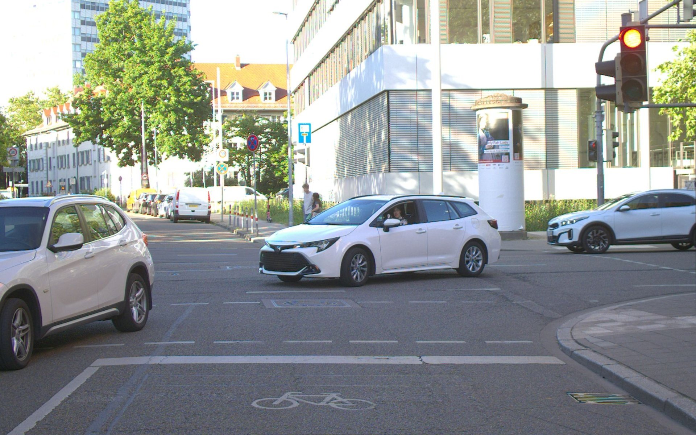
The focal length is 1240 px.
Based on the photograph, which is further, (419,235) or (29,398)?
(419,235)

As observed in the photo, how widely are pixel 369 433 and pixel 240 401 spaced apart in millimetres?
1517

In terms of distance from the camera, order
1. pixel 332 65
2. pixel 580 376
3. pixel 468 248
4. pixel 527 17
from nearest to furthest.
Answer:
pixel 580 376 < pixel 468 248 < pixel 527 17 < pixel 332 65

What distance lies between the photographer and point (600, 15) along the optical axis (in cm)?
4779

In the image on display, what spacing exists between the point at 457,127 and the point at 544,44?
4.60 meters

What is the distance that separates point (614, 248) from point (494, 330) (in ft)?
56.6

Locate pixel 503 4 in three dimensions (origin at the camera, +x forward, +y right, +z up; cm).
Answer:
(4753, 604, 791)

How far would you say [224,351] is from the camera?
12.0 metres

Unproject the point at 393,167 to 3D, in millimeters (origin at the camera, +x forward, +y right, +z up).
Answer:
(48642, 1891, 1785)

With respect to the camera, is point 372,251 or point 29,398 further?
point 372,251

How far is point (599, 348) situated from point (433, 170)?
35.1 meters

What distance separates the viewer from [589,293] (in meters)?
18.3

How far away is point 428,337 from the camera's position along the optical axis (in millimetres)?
13220

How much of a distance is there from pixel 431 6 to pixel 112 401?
4406 centimetres

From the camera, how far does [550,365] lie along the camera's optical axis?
448 inches

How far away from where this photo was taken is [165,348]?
12.4 meters

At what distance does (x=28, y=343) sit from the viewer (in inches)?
435

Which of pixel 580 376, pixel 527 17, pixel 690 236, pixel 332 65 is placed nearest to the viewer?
pixel 580 376

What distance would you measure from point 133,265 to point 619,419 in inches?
251

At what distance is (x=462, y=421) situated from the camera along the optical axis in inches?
336

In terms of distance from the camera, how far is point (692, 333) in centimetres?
1269

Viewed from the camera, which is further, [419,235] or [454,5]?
[454,5]

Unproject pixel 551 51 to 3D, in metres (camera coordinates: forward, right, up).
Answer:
(47.49, 7.86, 6.14)
